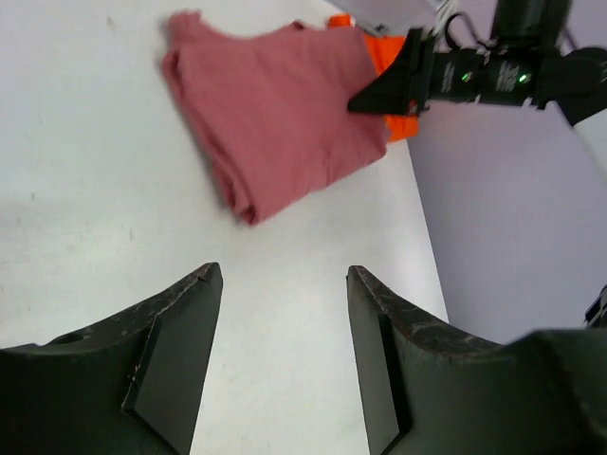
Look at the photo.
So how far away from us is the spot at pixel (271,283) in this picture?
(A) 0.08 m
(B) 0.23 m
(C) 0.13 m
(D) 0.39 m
(D)
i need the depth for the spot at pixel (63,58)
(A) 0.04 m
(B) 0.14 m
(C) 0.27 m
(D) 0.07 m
(C)
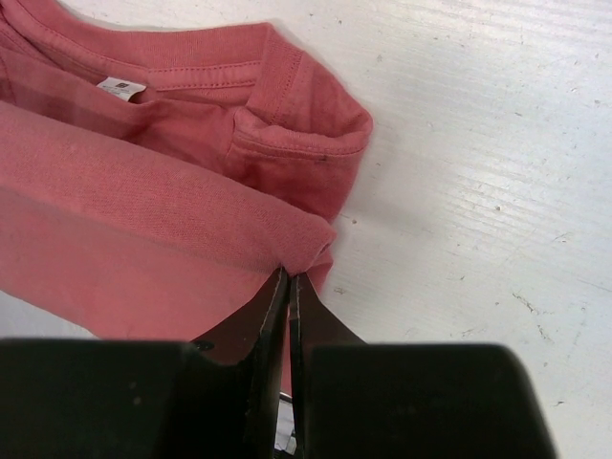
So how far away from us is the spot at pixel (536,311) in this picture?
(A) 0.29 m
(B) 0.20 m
(B)
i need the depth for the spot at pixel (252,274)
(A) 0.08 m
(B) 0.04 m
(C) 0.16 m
(C)
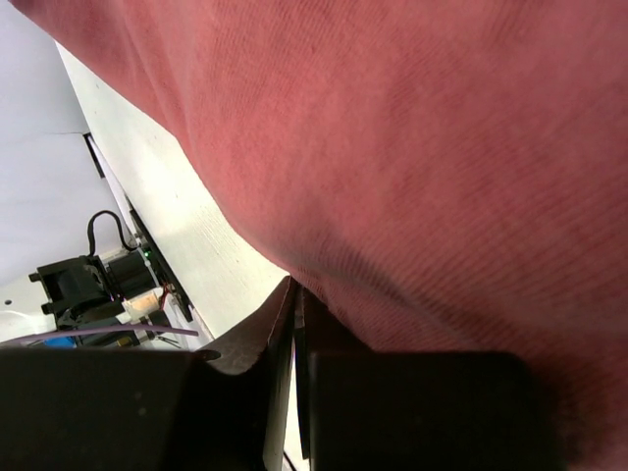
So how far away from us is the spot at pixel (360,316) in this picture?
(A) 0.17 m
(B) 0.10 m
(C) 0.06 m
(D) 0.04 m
(B)
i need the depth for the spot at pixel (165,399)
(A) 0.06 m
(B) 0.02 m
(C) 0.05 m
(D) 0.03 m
(D)
